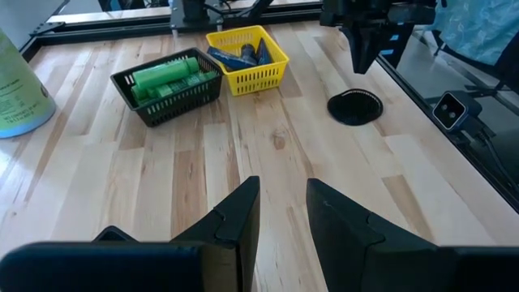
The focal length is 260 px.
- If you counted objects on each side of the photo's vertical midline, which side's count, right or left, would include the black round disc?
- Right.
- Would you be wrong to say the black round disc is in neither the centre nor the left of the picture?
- No.
